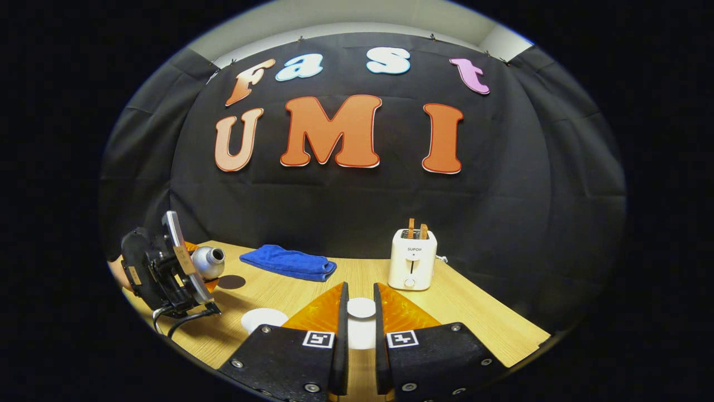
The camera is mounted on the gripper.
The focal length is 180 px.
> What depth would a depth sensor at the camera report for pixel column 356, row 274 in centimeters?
about 56.5cm
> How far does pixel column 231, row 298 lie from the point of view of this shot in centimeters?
about 31.4cm
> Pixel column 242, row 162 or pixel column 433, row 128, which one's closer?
pixel column 433, row 128
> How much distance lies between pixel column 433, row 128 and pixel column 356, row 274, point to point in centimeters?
about 64.4cm
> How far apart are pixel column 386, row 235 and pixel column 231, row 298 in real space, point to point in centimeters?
about 58.9cm
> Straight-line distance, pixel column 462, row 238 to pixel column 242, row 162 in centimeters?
about 99.6cm
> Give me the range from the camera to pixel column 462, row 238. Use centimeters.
about 61.8cm
